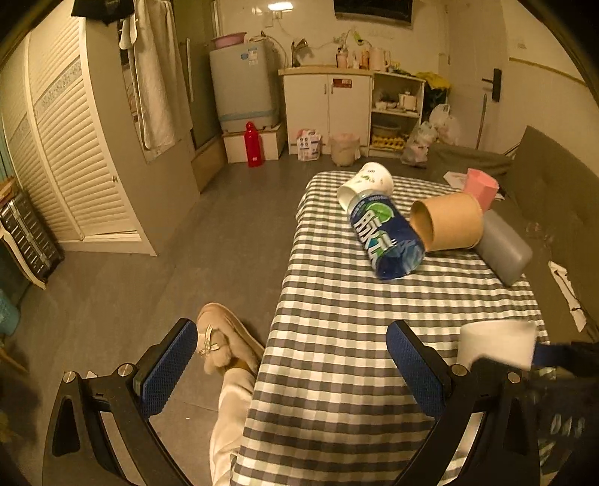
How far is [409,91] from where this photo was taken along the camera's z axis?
1.486 meters

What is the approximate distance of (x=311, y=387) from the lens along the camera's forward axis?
0.596 feet

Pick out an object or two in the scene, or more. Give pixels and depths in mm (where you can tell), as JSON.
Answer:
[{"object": "brown paper cup", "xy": [447, 224], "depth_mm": 243}, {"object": "grey tumbler", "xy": [504, 249]}, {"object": "upright pink cup", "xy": [482, 187], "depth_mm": 265}, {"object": "checked tablecloth", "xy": [337, 337], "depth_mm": 217}, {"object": "blue bottle", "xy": [386, 236], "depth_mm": 229}]

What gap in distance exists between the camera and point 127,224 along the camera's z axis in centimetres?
101.6

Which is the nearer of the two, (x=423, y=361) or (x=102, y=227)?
(x=423, y=361)

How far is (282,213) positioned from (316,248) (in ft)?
3.282

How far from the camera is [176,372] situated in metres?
0.082

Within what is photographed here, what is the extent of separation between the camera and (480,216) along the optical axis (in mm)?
230

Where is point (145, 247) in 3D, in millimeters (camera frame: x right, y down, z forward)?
(-782, -44, 1063)

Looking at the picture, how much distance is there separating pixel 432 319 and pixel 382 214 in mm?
134

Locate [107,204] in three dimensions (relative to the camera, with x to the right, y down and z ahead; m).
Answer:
(-0.967, -0.271, 0.914)

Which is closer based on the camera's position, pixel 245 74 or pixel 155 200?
pixel 155 200

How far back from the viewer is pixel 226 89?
56.51 inches

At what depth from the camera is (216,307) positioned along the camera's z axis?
0.609 m

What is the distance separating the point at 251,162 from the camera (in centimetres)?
178.5

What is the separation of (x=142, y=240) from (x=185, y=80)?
1111 mm

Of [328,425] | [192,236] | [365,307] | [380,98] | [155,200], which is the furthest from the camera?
[380,98]

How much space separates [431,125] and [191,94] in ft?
6.373
